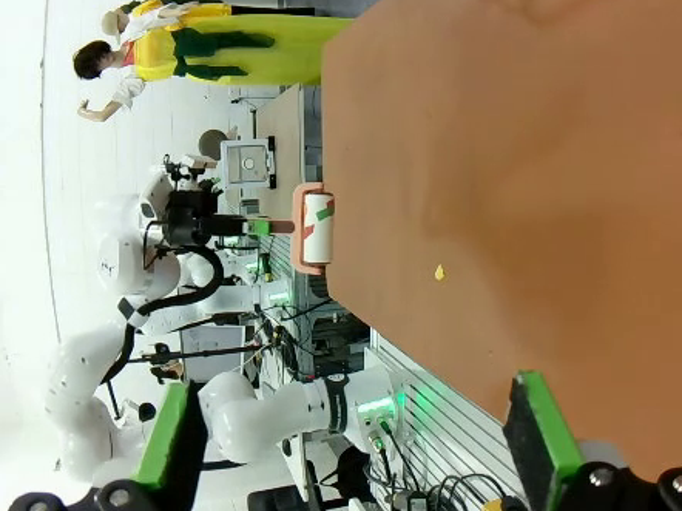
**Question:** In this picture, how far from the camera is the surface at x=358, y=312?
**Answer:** approx. 1.22 meters

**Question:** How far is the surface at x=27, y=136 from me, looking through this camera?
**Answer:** approx. 3.76 meters

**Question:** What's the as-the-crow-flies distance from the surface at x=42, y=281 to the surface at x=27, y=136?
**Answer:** approx. 1.12 meters

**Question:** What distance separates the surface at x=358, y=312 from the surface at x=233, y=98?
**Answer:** approx. 3.38 meters

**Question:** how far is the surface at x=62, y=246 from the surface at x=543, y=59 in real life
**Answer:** approx. 4.16 meters

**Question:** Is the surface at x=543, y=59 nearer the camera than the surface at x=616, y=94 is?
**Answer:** no

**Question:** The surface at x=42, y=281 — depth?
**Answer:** approx. 3.92 meters

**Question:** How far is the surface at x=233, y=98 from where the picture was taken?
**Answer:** approx. 4.20 meters

